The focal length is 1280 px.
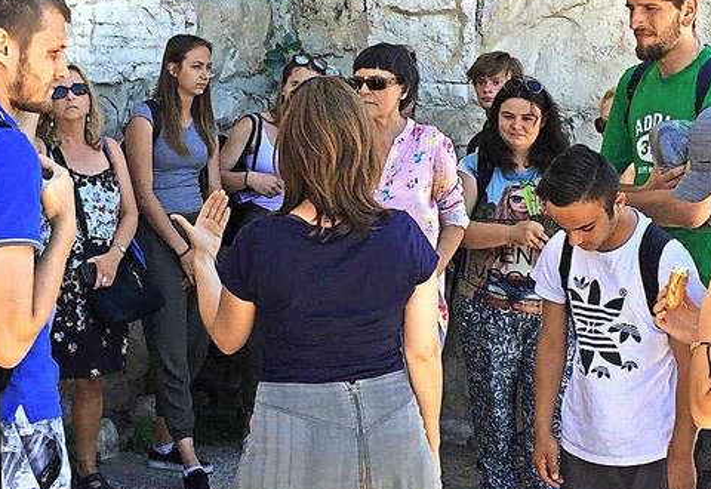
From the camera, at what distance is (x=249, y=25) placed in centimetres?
624

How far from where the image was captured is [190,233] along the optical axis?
296cm

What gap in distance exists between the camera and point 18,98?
2598mm

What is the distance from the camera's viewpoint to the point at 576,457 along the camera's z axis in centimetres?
356

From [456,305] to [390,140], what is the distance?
0.94 m

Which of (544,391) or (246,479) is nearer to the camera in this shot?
(246,479)

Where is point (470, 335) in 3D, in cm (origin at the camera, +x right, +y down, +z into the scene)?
(46, 36, 513)

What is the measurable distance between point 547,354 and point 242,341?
1118mm

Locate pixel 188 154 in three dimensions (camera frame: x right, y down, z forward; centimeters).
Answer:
(-70, -37, 533)

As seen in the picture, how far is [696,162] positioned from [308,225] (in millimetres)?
1369

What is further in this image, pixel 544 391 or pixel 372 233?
pixel 544 391

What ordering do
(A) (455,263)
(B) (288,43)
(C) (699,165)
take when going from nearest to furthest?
(C) (699,165), (A) (455,263), (B) (288,43)

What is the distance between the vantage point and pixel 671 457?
3339 mm

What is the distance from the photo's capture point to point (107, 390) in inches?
219

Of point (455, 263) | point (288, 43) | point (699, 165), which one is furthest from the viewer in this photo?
point (288, 43)

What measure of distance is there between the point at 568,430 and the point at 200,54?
252 cm

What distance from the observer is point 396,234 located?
2807mm

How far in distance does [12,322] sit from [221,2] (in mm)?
3858

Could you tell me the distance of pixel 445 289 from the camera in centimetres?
520

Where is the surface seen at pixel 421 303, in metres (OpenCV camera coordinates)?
(0.15, 0.13, 2.91)

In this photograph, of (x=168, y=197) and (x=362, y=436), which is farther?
(x=168, y=197)

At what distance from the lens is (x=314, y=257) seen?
275 centimetres

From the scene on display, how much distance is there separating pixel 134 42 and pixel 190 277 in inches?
43.6
